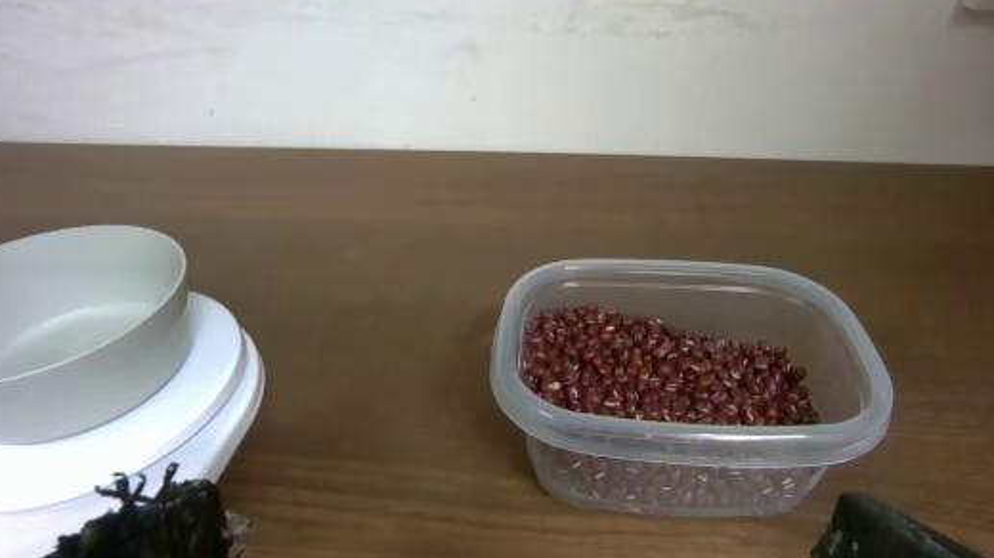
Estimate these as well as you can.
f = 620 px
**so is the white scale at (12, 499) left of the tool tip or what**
Yes.

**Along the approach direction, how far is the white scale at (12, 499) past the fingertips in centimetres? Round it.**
Estimated 12 centimeters.

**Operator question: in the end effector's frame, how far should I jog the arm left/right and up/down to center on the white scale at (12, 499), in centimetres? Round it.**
It's 21 centimeters to the left and 11 centimeters down in the gripper's frame.

